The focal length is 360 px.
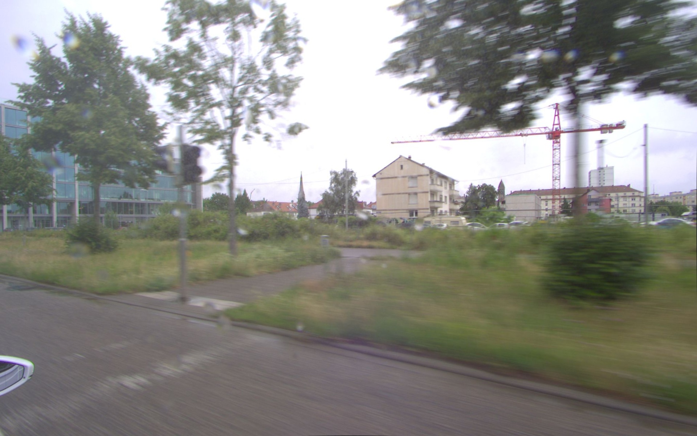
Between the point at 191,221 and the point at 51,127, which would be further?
the point at 191,221

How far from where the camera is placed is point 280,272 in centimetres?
1102

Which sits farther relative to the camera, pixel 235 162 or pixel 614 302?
pixel 235 162

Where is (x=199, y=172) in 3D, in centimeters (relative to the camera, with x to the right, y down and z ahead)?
(-310, -105, 740)

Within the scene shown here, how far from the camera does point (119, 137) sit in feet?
51.3

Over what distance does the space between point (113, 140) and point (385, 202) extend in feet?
170

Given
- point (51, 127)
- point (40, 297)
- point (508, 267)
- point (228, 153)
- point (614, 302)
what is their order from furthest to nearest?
1. point (51, 127)
2. point (228, 153)
3. point (508, 267)
4. point (40, 297)
5. point (614, 302)

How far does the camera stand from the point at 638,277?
5788mm

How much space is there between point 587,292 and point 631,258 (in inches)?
36.5

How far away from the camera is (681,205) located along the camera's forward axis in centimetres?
1419

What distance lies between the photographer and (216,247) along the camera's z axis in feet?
55.6

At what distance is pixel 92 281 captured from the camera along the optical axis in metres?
8.83

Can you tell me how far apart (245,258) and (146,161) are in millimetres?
10790

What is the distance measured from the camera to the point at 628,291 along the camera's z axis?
6.22m

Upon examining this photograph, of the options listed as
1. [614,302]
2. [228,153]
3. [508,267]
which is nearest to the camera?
[614,302]

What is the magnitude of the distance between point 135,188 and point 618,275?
20632mm

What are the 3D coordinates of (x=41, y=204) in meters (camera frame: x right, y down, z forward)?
(-20.41, -1.30, 23.68)

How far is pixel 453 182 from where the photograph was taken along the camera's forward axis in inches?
2970

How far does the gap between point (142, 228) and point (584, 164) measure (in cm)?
3444

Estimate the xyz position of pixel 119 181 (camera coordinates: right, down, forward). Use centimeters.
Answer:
(-1126, -204, 1752)

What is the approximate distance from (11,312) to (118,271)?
3.28 meters

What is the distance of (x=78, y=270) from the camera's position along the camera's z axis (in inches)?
412

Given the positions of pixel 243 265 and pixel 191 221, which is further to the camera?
pixel 191 221
